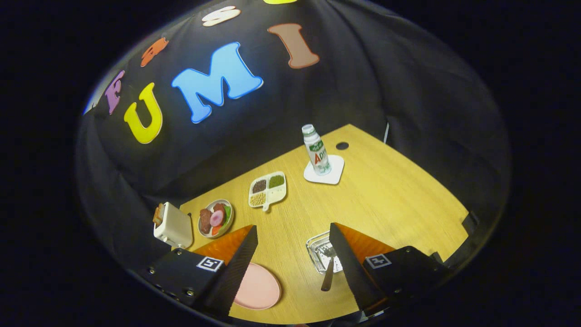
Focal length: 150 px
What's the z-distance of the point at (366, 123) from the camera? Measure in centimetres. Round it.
67
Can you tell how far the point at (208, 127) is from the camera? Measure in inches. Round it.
21
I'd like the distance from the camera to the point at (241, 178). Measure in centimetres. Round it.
68
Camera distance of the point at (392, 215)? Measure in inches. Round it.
11
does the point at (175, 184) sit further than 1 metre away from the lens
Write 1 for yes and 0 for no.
0
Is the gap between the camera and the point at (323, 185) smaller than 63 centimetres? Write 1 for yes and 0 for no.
1
